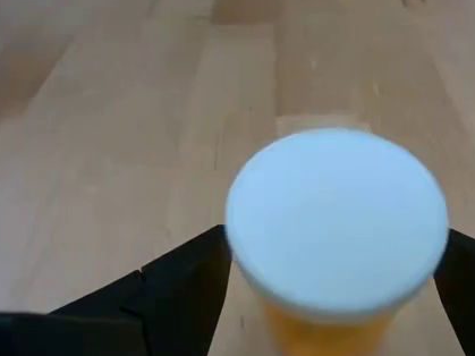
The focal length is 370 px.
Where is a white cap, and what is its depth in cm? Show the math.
Location: (339, 219)
Edges: (229, 240), (445, 207)
Size in the image = √((445 − 229)² + (240 − 207)²) = 219 px
True size ≈ 4.3 cm
Distance from the camera = focal length × true size / size in the image = 370 × 4.3 / 219 = 7.3 cm
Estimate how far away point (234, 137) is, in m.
0.182
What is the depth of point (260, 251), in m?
0.069
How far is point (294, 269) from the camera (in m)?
0.066
